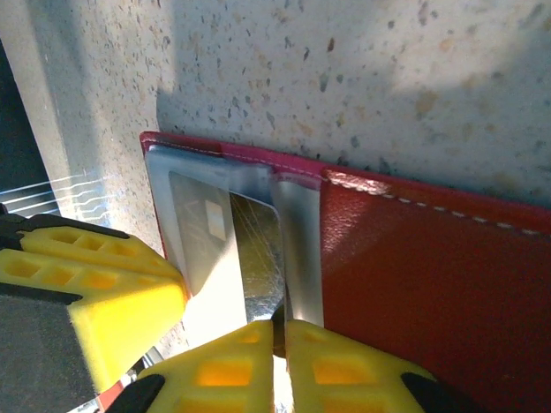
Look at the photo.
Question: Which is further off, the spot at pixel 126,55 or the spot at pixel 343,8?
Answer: the spot at pixel 126,55

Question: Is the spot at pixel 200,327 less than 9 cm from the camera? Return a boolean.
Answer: false

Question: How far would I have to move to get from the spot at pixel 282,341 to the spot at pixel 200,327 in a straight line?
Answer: approx. 6.4 cm

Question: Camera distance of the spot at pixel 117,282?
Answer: approx. 11.7 cm

